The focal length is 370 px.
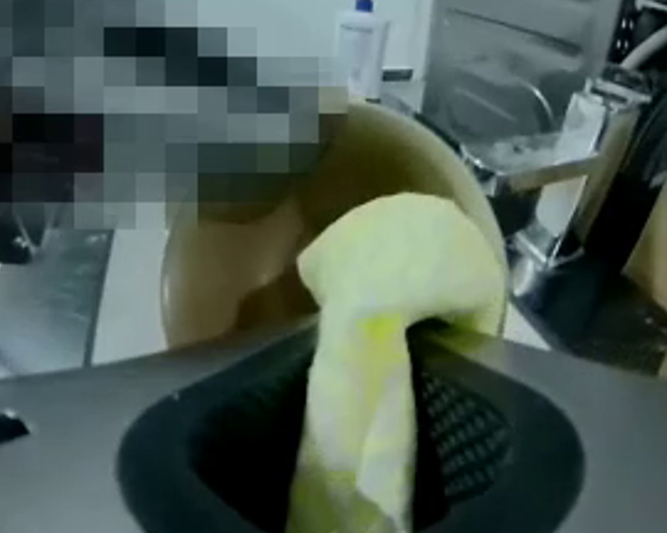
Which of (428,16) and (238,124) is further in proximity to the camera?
(428,16)

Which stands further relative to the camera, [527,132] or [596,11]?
[527,132]

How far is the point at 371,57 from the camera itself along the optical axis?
51.2cm

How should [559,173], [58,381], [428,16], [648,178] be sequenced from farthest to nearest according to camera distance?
[428,16], [648,178], [559,173], [58,381]

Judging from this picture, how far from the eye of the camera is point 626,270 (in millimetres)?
315

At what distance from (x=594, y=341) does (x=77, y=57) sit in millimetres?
335

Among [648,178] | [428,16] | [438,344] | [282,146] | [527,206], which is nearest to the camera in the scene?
[438,344]

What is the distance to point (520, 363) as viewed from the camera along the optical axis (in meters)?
0.080

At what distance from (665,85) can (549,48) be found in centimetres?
23.7

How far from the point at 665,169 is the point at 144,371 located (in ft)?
3.138

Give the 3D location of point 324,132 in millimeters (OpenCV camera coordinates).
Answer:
(-3, -45, 121)

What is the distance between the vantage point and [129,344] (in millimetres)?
247

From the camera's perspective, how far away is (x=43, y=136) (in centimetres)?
9.4

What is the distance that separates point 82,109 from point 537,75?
70.8 cm

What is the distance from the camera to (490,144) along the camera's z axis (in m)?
0.221

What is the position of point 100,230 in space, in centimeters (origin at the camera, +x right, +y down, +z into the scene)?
(-20.8, -2.0, 31.2)

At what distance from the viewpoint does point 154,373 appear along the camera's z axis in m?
0.075

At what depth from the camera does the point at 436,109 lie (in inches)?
34.40

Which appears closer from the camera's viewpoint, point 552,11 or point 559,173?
point 559,173

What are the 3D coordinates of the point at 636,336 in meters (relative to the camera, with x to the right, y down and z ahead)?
(0.226, 0.071, 0.250)

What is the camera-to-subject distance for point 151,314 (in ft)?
0.873

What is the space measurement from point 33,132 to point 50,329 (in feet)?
0.674

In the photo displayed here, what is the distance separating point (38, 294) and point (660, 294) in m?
0.511
